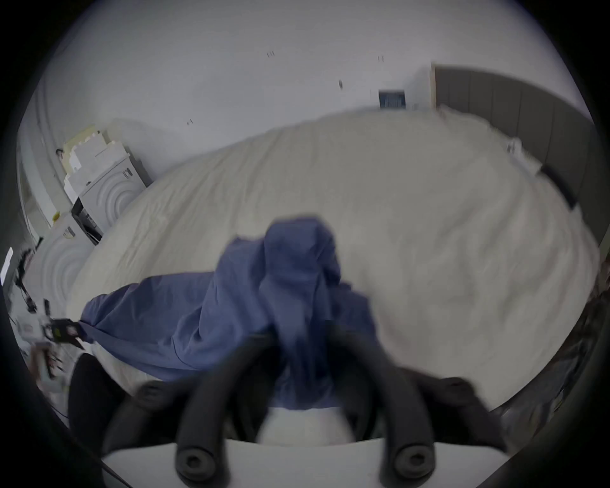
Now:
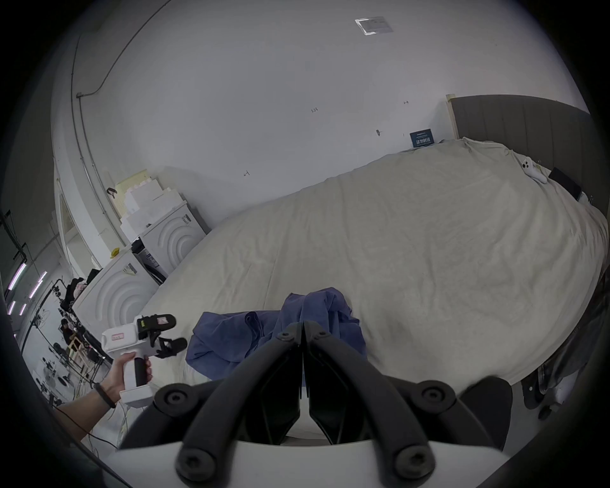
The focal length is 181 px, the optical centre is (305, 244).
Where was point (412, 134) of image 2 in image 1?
[381, 92]
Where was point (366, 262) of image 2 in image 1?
[257, 223]
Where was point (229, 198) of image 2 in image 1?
[171, 148]
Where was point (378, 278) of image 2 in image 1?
hidden
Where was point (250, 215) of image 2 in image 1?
[185, 166]
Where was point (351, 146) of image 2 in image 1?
[307, 95]
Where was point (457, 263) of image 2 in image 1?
[385, 241]
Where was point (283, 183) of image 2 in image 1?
[227, 131]
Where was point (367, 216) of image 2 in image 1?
[287, 166]
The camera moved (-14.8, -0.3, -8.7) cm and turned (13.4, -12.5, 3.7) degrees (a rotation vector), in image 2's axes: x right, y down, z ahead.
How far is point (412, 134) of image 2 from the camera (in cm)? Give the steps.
In image 1: (381, 92)
Lens distortion: too large to triangulate
Depth ≈ 95.2 cm
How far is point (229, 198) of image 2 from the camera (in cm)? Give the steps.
In image 1: (171, 148)
Lens distortion: too large to triangulate
Depth ≈ 139.9 cm
